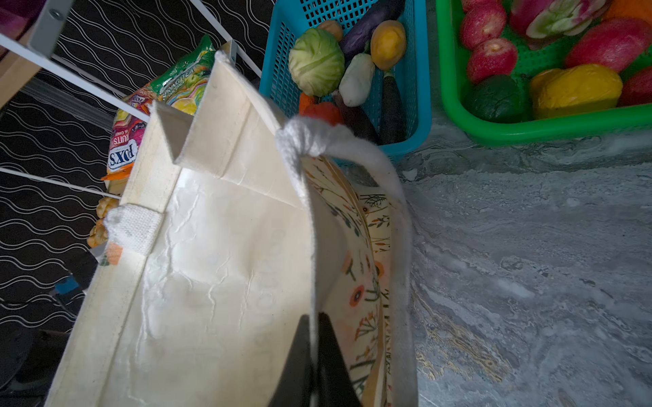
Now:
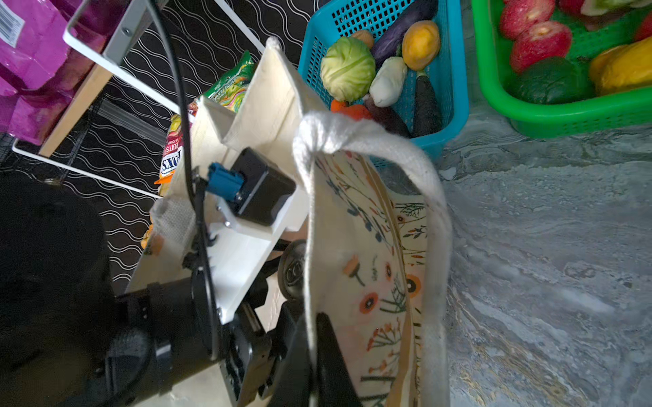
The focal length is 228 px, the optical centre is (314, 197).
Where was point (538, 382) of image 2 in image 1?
[476, 357]
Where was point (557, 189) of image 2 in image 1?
[498, 193]
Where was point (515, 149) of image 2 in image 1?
[467, 154]
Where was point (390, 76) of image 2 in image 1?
[359, 75]
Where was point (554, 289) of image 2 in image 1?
[492, 279]
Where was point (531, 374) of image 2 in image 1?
[472, 351]
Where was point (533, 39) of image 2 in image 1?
[486, 55]
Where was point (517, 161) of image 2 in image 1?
[468, 166]
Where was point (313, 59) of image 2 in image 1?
[280, 47]
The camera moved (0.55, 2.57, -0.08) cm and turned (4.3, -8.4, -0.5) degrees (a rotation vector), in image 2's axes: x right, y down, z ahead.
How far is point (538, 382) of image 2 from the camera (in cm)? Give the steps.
Match in image 1: (476, 357)
Lens distortion: small, but non-square pixels can throw off triangulation
Depth ≈ 21.8 cm
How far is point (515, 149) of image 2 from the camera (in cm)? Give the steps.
Match in image 1: (467, 154)
Lens distortion: small
Without the rotation = (467, 154) rotated by (-4.3, 8.4, 0.5) degrees = (519, 169)
Disparity in y = 169 - 149 = 20 px
Pixels from centre = 169 - 197 = -28 px
Depth = (focal length · move down - pixels from centre · move ahead) / disparity = (228 · 2.57 - (-28) · (-0.08)) / 20 = (585.96 - 2.24) / 20 = 583.72 / 20 = 29.2 cm
